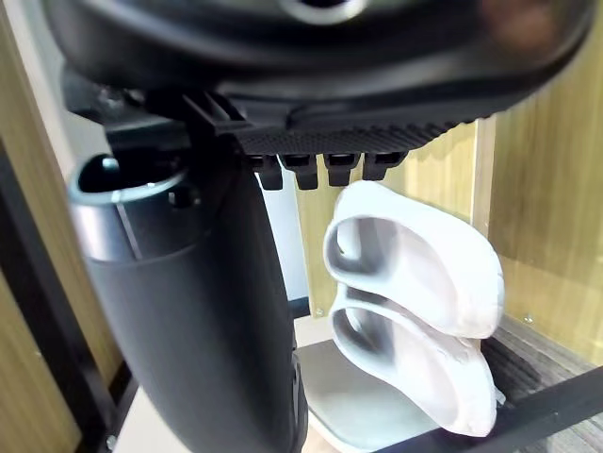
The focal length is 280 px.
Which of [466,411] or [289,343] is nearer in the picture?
[289,343]

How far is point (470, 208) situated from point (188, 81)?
14.7 cm

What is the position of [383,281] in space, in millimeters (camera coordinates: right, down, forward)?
(61, 39, 225)

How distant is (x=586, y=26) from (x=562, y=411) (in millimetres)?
274

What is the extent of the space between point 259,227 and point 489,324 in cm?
13.2

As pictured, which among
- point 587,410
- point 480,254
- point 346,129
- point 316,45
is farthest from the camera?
point 587,410

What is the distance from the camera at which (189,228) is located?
0.169ft

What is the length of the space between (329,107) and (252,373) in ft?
0.19

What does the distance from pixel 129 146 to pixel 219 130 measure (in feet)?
0.06

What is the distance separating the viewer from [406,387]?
0.23 metres

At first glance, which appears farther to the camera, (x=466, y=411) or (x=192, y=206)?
(x=466, y=411)

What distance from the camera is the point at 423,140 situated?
2.73 inches

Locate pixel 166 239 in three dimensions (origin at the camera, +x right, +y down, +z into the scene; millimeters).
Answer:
(-25, 1, 51)

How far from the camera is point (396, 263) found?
216mm

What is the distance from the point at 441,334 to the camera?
0.19 metres

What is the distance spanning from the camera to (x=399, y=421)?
0.23m

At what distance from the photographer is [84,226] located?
0.05 meters

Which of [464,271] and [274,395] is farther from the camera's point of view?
[464,271]

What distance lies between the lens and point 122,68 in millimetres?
46

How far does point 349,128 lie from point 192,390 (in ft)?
0.21

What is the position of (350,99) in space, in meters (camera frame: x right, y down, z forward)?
(0.008, -0.023, 0.050)

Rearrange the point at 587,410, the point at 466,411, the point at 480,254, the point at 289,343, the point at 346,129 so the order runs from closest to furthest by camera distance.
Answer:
the point at 346,129
the point at 289,343
the point at 480,254
the point at 466,411
the point at 587,410

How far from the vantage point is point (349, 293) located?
0.861 feet
